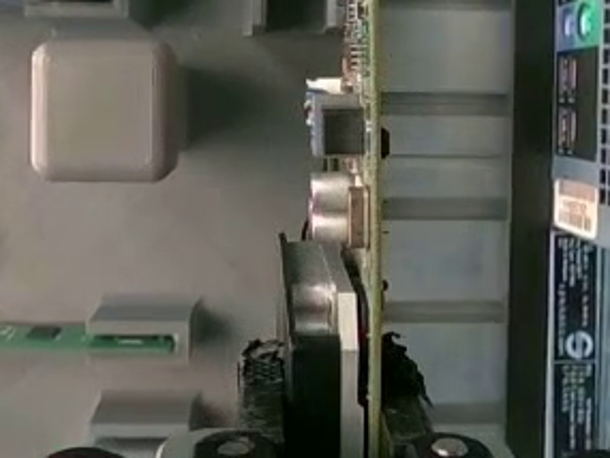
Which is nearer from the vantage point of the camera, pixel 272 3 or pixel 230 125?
pixel 272 3

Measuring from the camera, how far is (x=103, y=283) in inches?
12.40

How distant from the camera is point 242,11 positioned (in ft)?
0.989

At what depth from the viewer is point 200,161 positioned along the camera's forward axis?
310mm

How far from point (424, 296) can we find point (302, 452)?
0.641 feet

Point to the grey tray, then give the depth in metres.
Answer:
(215, 251), 0.315 metres

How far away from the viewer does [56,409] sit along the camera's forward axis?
0.321m

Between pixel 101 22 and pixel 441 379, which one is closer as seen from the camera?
pixel 101 22

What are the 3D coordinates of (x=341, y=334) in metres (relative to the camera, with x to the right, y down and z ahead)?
(0.006, 0.016, 0.134)

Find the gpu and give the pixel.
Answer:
(358, 65)

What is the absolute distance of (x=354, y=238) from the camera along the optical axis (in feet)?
0.494

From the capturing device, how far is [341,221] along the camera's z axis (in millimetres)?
155

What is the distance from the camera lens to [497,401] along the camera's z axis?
1.078 ft

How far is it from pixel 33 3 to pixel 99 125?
0.117 m

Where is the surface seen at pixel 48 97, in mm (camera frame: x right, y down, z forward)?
(-52, -27, 167)

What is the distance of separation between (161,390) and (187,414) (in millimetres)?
17

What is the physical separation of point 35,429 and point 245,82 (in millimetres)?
151

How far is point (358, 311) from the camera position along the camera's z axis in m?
0.138

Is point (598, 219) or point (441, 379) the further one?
point (441, 379)
